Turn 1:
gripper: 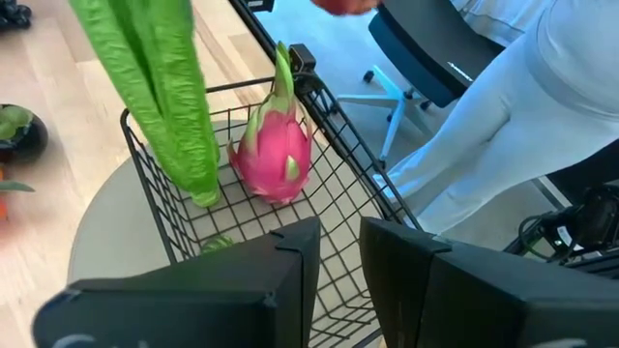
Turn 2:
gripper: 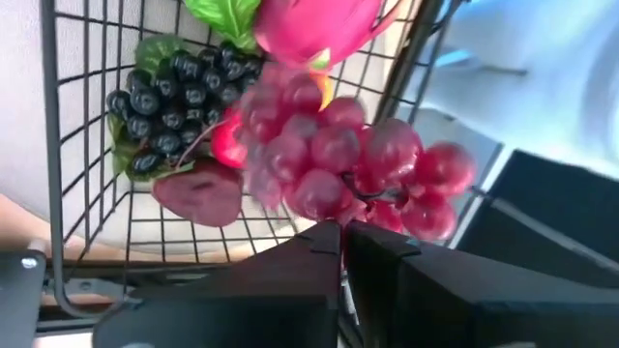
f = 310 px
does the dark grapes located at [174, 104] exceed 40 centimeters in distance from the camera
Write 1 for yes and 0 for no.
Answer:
0
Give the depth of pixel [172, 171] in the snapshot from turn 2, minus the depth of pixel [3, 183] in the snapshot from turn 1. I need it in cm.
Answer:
-5.6
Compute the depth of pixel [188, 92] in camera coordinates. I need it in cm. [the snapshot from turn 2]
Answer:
22.6
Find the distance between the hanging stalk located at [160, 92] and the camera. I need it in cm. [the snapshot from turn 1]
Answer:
23.6
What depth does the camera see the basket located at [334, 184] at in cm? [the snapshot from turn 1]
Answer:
47.0
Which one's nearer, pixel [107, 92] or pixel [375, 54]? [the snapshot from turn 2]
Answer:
pixel [107, 92]
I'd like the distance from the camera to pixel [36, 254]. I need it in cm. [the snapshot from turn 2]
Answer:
26.3
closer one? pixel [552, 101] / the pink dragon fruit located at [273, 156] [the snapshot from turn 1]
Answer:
pink dragon fruit located at [273, 156]
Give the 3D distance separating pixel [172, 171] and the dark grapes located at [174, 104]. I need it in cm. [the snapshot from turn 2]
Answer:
5.5
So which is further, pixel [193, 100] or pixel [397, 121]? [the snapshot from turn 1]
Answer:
pixel [397, 121]
